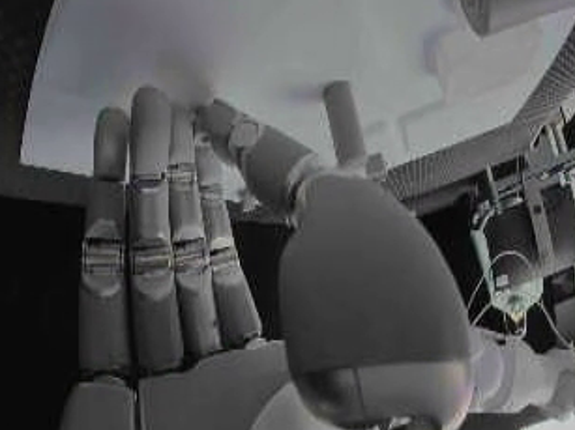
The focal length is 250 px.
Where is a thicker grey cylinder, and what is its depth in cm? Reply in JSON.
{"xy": [347, 133], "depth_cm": 12.0}
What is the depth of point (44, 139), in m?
0.12
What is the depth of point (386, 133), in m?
0.22
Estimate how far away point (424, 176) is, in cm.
45.6
